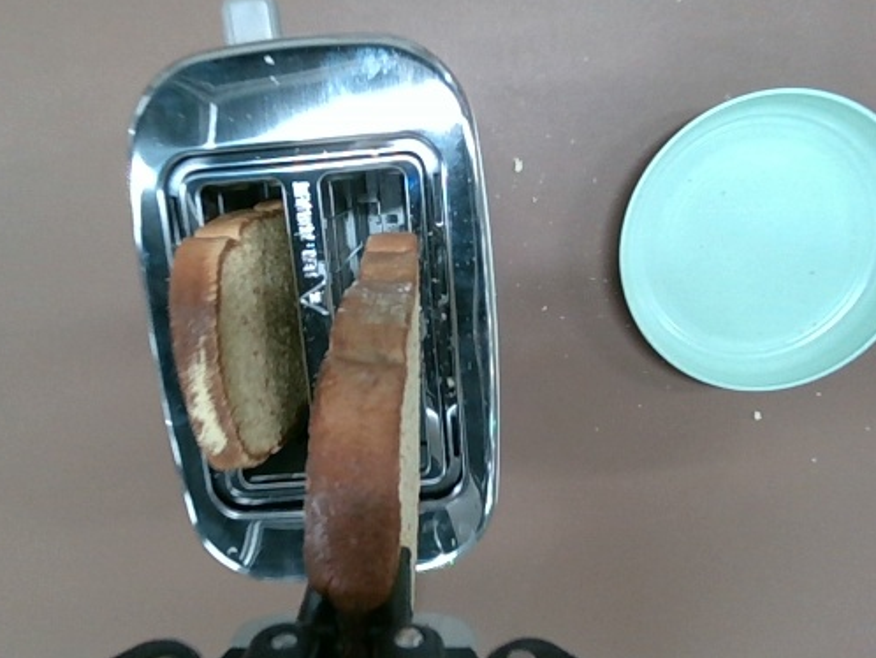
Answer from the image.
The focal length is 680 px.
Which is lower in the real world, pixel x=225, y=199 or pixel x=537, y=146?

Pixel x=537, y=146

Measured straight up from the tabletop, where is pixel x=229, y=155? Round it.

Around 0.18 m

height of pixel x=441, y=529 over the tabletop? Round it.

Around 0.18 m

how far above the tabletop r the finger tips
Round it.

Around 0.33 m

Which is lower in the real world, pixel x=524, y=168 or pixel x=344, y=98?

Pixel x=524, y=168

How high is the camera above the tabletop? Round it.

Around 0.47 m

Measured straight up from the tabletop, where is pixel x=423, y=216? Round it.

Around 0.18 m

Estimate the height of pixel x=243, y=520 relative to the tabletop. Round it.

Around 0.18 m

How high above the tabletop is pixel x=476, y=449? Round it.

Around 0.18 m

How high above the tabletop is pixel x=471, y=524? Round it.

Around 0.18 m

